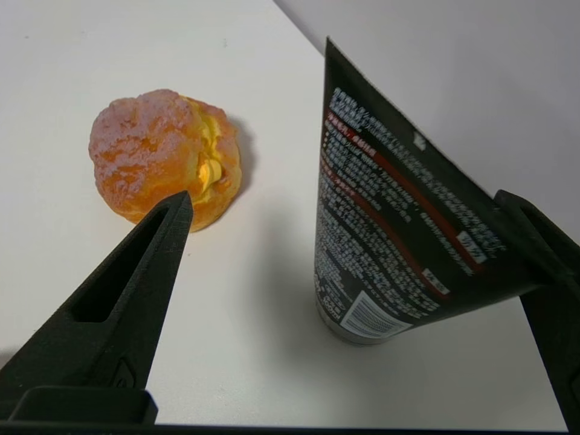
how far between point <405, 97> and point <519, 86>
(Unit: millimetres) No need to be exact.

~78 mm

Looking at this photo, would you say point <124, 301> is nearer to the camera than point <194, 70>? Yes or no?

yes

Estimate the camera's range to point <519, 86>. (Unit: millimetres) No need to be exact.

~258 mm

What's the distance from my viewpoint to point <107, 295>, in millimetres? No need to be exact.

~84 mm

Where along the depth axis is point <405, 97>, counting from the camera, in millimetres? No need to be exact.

~263 mm

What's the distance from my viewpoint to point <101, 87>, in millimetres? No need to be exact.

~297 mm

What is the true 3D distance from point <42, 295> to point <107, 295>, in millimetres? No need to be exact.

~173 mm

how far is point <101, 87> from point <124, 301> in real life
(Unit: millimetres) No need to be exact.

~269 mm

